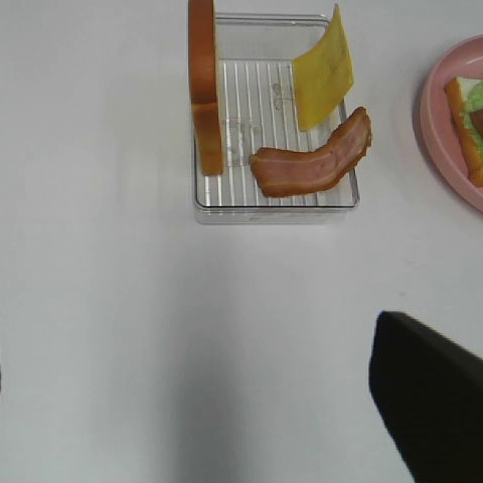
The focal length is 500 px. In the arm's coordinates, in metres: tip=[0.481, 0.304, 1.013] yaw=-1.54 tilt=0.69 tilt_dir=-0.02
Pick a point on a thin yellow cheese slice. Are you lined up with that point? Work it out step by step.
Thin yellow cheese slice: at (323, 74)
Spot straight below the gripper: (158, 374)
Gap right in the picture ~ 0.141 m
Gap up in the picture ~ 0.264 m
Picture right, in the arm's axes = (cos(yaw), sin(yaw)) = (cos(-1.54), sin(-1.54)) = (0.031, -1.000)
Picture up, in the arm's axes = (-sin(yaw), cos(yaw)) = (1.000, 0.031)
Move = gap right * picture right + gap up * picture up = 0.141 * (0.031, -1.000) + 0.264 * (1.000, 0.031) = (0.268, -0.133) m
Target = tip + move = (0.481, 0.304) + (0.268, -0.133) = (0.749, 0.171) m
Distance to move = sqrt(0.268**2 + (-0.133)**2) = 0.299 m
Lined up (within 0.02 m)? 0.299 >= 0.02, so no
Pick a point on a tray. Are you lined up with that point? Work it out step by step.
Tray: at (259, 45)
Spot straight below the gripper: (158, 374)
Gap right in the picture ~ 0.087 m
Gap up in the picture ~ 0.306 m
Picture right, in the arm's axes = (cos(yaw), sin(yaw)) = (cos(-1.54), sin(-1.54)) = (0.031, -1.000)
Picture up, in the arm's axes = (-sin(yaw), cos(yaw)) = (1.000, 0.031)
Move = gap right * picture right + gap up * picture up = 0.087 * (0.031, -1.000) + 0.306 * (1.000, 0.031) = (0.309, -0.078) m
Target = tip + move = (0.481, 0.304) + (0.309, -0.078) = (0.790, 0.226) m
Distance to move = sqrt(0.309**2 + (-0.078)**2) = 0.319 m
Lined up (within 0.02 m)? 0.319 >= 0.02, so no
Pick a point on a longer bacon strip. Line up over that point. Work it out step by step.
Longer bacon strip: at (283, 171)
Spot straight below the gripper: (158, 374)
Gap right in the picture ~ 0.108 m
Gap up in the picture ~ 0.178 m
Picture right, in the arm's axes = (cos(yaw), sin(yaw)) = (cos(-1.54), sin(-1.54)) = (0.031, -1.000)
Picture up, in the arm's axes = (-sin(yaw), cos(yaw)) = (1.000, 0.031)
Move = gap right * picture right + gap up * picture up = 0.108 * (0.031, -1.000) + 0.178 * (1.000, 0.031) = (0.181, -0.102) m
Target = tip + move = (0.481, 0.304) + (0.181, -0.102) = (0.662, 0.202) m
Distance to move = sqrt(0.181**2 + (-0.102)**2) = 0.208 m
Lined up to begin with (within 0.02 m)? 0.208 >= 0.02, so no
